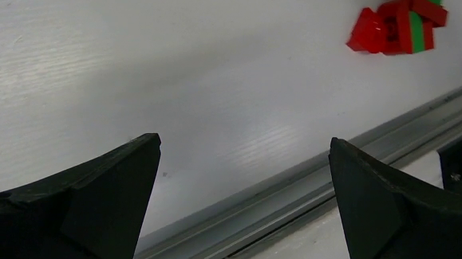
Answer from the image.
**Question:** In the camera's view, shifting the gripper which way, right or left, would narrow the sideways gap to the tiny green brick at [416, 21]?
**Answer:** right

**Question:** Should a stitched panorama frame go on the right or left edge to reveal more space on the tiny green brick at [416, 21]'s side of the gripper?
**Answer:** right

